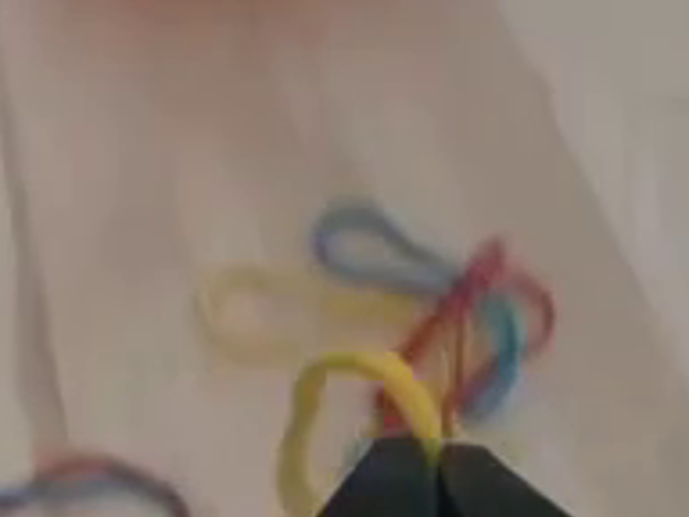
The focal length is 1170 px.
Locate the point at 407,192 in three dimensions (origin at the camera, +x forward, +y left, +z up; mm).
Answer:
(392, -21, 22)

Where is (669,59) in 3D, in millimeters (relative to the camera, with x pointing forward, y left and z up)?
(447, -124, 76)

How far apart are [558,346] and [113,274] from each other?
139 millimetres

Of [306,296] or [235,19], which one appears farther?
[235,19]

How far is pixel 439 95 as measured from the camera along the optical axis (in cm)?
42.1

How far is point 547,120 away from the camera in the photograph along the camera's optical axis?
42.0 centimetres

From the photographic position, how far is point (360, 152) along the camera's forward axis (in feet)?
1.31

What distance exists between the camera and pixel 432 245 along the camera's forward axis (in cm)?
37.9

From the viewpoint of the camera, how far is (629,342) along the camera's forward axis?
0.36m

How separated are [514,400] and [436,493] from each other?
0.26 metres

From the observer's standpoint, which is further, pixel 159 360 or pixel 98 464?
pixel 159 360

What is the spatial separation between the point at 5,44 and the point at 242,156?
97 millimetres

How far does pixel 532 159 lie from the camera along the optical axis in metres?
0.41

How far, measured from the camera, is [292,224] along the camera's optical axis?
37.8 cm

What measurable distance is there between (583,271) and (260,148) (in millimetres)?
115

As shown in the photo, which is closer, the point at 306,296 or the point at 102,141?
the point at 306,296

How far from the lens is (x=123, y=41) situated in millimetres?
419

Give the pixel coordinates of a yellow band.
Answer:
(357, 403)
